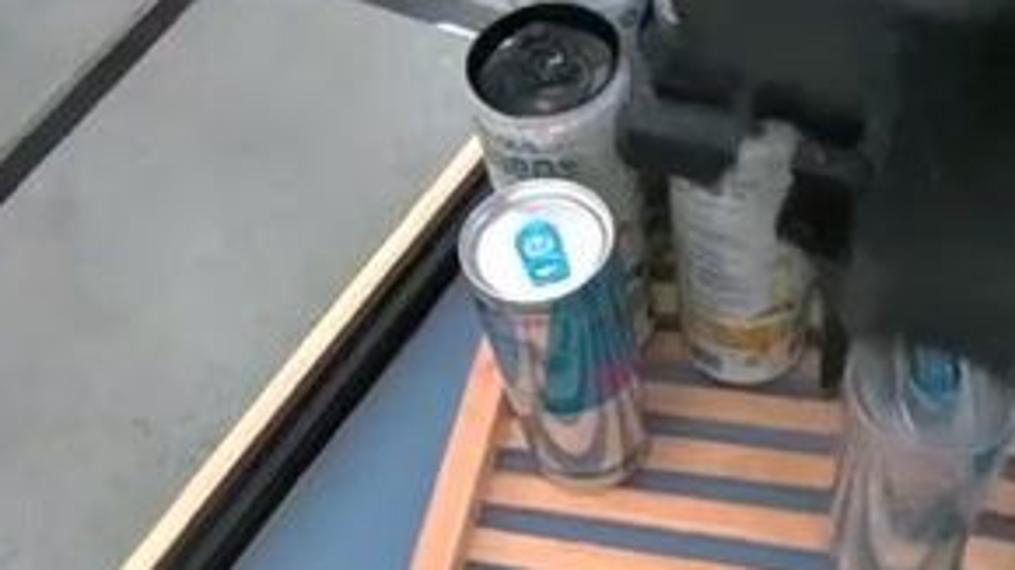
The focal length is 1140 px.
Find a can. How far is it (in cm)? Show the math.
Position in the image: (544, 271)
Opposite edges: (491, 348), (629, 321)
Apparent span = √((629 − 491)² + (348 − 321)²) = 141 px
True span ≈ 4.9 cm
Distance = focal length × true span / apparent span = 1140 × 4.9 / 141 = 39.6 cm
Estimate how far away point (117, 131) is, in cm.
191.2
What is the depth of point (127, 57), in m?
2.000
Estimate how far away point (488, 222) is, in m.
0.384
